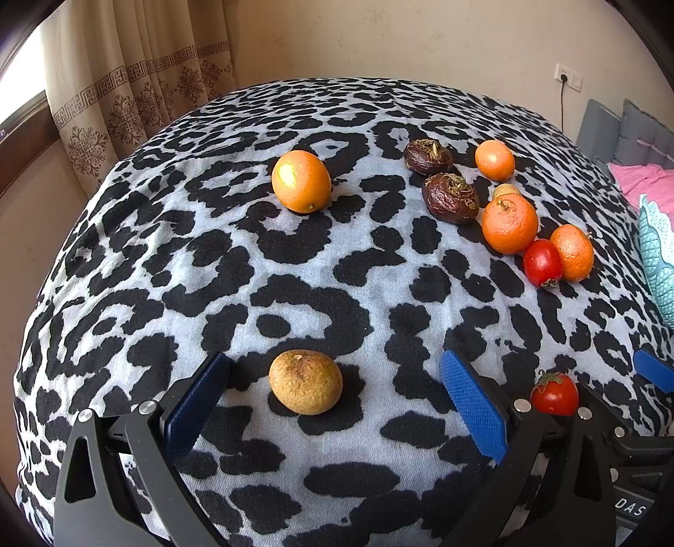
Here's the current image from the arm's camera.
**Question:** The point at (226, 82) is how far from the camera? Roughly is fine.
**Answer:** 83 centimetres

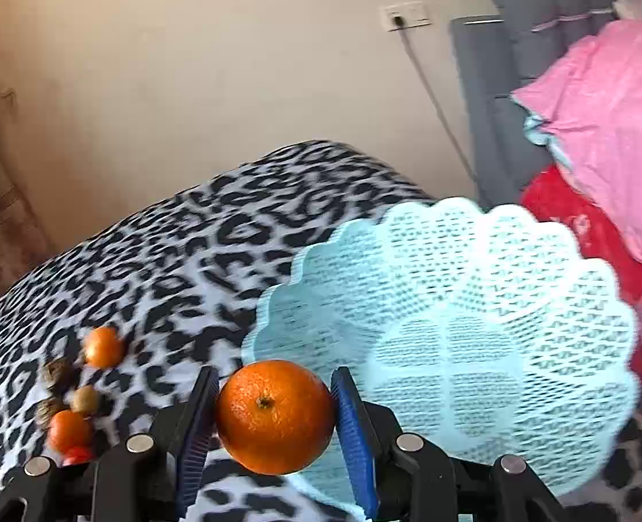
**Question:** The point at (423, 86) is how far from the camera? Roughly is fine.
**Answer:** 112 centimetres

